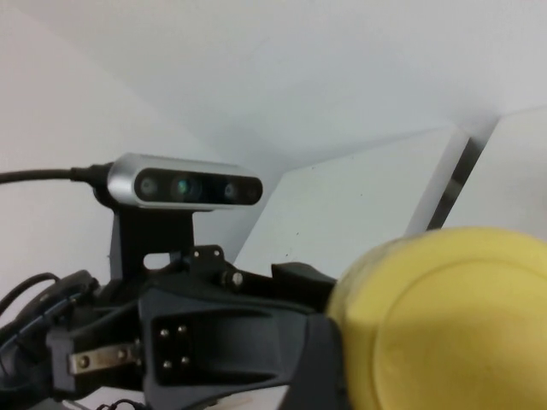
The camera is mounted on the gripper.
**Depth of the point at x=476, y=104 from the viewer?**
75.3 centimeters.

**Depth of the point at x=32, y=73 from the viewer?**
112.4 centimeters.

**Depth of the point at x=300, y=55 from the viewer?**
86.2 centimeters.

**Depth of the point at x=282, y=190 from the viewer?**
132.6 centimeters.

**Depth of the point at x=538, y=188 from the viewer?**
60.9 centimeters.

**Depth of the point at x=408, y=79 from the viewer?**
78.1 centimeters.

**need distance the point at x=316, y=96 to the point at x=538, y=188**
45.6 centimeters.

